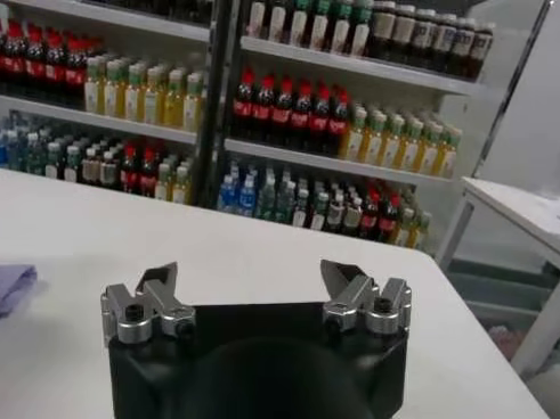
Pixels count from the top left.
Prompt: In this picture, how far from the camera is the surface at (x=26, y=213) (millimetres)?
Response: ~516 millimetres

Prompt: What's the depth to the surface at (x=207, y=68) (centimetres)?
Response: ~121.7 centimetres

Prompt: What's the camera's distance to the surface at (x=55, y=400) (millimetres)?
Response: ~282 millimetres

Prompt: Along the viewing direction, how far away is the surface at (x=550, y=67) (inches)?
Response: ~74.2 inches

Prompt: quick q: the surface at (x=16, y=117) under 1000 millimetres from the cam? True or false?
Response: false

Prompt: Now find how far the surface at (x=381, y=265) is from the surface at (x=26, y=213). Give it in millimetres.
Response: ~532 millimetres

